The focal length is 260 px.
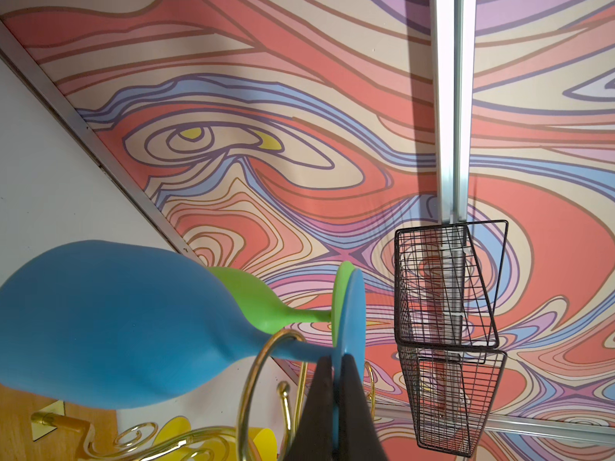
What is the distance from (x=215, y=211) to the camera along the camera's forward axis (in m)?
0.451

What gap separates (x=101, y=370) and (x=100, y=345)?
0.010 m

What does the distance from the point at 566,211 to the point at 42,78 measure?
0.692 metres

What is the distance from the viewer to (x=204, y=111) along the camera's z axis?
1.118 feet

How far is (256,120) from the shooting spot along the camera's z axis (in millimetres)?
333

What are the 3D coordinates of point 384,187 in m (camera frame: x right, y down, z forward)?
(0.111, -0.057, 0.358)

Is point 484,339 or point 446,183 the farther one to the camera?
point 484,339

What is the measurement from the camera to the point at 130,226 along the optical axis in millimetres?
412

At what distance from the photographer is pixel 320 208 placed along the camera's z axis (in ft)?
1.333

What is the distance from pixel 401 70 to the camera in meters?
0.262

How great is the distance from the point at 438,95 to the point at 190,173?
0.351 meters

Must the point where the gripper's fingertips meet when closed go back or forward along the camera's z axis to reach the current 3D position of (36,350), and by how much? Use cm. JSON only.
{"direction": "forward", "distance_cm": 3.2}

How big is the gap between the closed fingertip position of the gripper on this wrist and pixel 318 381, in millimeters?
17

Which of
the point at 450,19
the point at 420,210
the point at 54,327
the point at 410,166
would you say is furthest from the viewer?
the point at 420,210

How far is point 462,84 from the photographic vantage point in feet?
0.720

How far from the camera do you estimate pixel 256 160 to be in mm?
372

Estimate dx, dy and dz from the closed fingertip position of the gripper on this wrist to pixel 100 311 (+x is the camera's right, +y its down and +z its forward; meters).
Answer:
(-0.098, -0.016, 0.028)

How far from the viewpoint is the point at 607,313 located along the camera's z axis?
419mm

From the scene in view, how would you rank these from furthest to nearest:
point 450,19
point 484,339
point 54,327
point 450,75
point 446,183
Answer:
point 484,339 > point 446,183 > point 450,75 > point 450,19 > point 54,327

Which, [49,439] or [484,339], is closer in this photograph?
[49,439]

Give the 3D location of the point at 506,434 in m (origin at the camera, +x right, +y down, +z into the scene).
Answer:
(0.580, 0.556, 0.712)

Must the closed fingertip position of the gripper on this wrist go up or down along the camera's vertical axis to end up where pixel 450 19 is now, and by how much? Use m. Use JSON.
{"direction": "up", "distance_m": 0.211}

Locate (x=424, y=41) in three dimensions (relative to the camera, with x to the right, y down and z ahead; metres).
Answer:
(0.115, -0.173, 0.241)

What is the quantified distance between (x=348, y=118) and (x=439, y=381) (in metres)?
0.717

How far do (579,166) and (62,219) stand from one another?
0.626 meters

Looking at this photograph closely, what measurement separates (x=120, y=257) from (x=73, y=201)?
290mm

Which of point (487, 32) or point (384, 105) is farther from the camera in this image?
point (384, 105)
